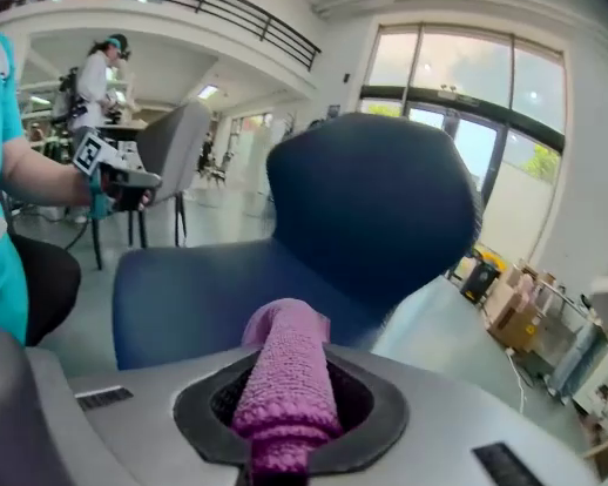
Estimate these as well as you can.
farther object (the spot at pixel x=373, y=183 | the seat located at x=194, y=290)	The spot at pixel x=373, y=183
closer: the spot at pixel x=225, y=233 or the spot at pixel x=369, y=130	The spot at pixel x=369, y=130
dist the spot at pixel x=369, y=130 to the spot at pixel x=225, y=233	141.0 cm
farther-by the spot at pixel x=249, y=201 vs the spot at pixel x=410, y=236	267.1 cm
the spot at pixel x=224, y=290 range from camera	26.9 cm
the spot at pixel x=417, y=221 z-depth	24.5 cm
distance the seat located at x=194, y=290 to the spot at pixel x=410, y=236	35.0 cm
